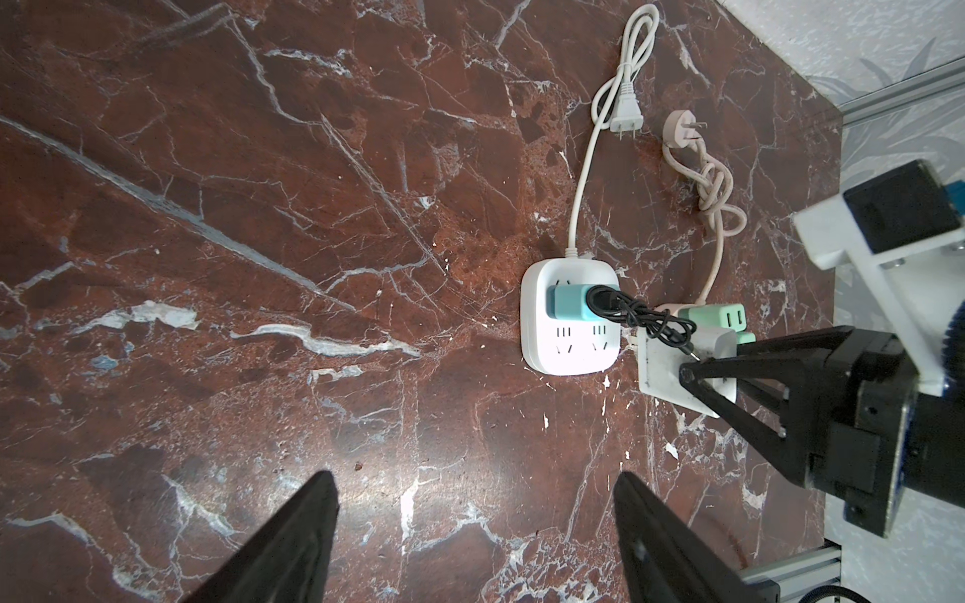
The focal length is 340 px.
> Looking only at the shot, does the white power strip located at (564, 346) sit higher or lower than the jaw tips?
higher
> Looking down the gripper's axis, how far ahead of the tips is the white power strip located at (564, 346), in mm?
~187 millimeters
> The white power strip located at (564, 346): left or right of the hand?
right
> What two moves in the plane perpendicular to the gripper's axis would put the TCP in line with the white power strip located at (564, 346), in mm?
right by 77 millimeters, then down by 80 millimeters
